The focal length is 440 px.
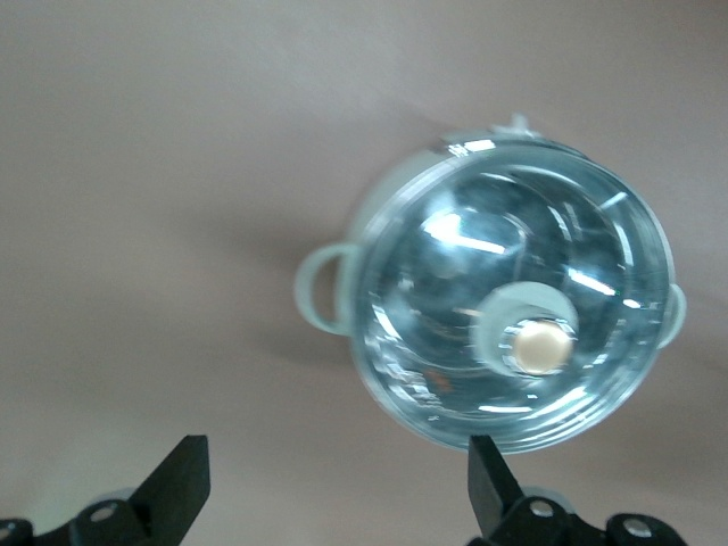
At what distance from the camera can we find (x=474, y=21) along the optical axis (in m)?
0.388

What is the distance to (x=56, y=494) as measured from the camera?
49.6cm

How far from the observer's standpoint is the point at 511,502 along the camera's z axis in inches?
4.43

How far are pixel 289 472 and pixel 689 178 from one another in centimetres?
53.3

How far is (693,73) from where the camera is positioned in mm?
413

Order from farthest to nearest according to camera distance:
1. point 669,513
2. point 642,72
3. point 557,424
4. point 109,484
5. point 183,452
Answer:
point 669,513 → point 109,484 → point 642,72 → point 557,424 → point 183,452

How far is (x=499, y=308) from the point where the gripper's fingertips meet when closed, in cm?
15.2

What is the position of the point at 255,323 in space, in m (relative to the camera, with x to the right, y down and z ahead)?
(-0.116, 0.047, 0.455)

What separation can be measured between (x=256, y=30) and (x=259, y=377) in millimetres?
335

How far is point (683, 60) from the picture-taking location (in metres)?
0.409

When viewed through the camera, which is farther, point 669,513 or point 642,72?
point 669,513

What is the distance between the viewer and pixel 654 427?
0.525m

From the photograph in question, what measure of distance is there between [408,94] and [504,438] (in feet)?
1.020

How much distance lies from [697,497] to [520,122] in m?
0.529

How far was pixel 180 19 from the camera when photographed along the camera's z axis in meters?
0.372

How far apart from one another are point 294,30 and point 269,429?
403 mm

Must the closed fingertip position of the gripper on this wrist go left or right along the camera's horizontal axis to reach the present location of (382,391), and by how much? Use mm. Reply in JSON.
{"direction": "right", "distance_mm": 22}

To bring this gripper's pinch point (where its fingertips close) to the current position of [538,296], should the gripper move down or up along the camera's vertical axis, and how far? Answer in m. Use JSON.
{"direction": "up", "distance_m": 0.051}

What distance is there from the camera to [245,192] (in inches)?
16.42

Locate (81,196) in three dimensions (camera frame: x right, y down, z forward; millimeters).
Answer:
(-267, -76, 407)

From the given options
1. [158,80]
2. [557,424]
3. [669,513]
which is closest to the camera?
[557,424]

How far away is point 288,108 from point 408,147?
0.381ft

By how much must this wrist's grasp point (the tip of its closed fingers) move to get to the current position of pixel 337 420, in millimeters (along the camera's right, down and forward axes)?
(-24, 97, 329)

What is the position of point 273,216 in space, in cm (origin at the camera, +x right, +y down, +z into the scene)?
(-9.1, -5.9, 42.5)

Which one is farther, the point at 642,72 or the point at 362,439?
the point at 362,439

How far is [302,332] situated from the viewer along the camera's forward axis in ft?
1.513

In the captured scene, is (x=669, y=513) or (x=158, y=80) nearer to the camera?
(x=158, y=80)
